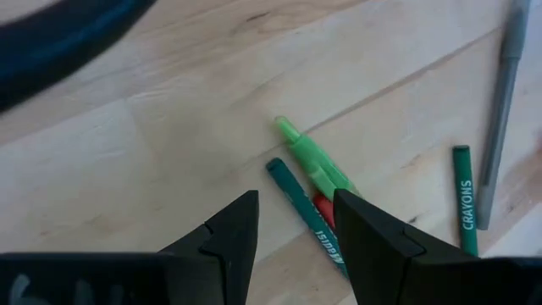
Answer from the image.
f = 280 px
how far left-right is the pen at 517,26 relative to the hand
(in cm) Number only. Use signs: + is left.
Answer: -15.0
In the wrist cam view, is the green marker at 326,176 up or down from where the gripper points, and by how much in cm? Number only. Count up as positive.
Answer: 0.3
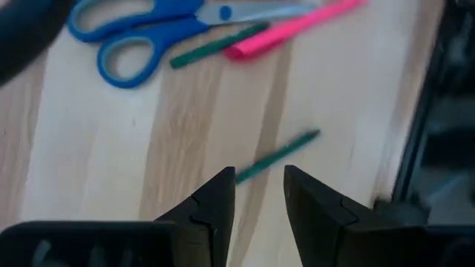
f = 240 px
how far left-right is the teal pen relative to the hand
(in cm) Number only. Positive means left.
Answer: -4.9
